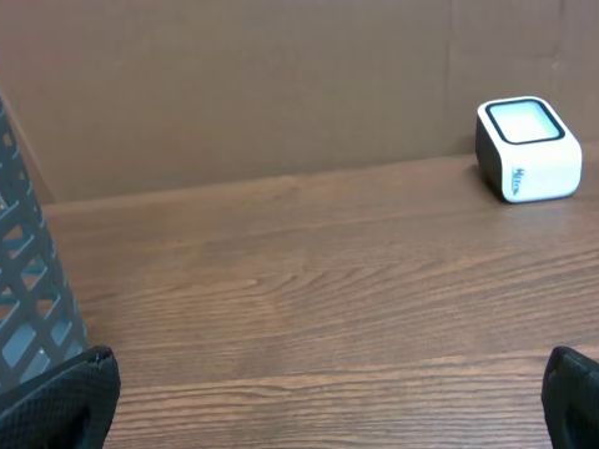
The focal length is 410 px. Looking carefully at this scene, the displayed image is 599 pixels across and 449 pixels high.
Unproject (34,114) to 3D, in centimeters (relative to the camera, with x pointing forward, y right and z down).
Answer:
(63.1, -39.9, -16.7)

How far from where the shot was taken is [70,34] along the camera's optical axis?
0.571 m

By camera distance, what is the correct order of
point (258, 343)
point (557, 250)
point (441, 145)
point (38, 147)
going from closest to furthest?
1. point (258, 343)
2. point (557, 250)
3. point (441, 145)
4. point (38, 147)

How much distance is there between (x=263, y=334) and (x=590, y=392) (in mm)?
290

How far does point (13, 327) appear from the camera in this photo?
218mm

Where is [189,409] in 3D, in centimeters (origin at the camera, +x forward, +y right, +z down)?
(28.9, -7.8, 13.1)

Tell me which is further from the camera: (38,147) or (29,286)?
(38,147)

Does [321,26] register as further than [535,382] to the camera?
Yes

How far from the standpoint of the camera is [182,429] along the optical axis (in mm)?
275

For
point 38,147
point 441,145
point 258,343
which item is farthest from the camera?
point 38,147

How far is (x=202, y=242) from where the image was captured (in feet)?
1.602

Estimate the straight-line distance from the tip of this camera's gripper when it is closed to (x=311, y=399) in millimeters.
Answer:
203

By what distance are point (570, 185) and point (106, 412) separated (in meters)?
0.504

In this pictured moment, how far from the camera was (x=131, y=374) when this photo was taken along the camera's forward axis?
32.6 cm

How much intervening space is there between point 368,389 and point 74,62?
592 millimetres

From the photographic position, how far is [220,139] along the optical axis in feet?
2.052

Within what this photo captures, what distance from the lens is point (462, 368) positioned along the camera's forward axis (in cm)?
27.8

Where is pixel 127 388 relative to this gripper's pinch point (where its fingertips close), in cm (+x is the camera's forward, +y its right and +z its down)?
(-0.2, -4.3, 0.3)

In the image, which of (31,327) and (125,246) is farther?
(125,246)

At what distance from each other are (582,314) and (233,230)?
1.209 feet

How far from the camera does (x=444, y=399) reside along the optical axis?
261 mm

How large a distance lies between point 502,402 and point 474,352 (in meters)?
0.042

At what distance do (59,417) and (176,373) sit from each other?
0.881 feet

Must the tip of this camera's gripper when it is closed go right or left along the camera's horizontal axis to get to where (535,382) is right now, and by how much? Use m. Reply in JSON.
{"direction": "right", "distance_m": 0.047}

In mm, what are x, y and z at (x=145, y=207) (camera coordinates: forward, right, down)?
(600, -222, -24)

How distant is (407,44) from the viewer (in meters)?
0.539

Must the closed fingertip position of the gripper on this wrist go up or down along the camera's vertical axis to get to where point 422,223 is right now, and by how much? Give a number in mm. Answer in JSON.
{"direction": "up", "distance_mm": 35}
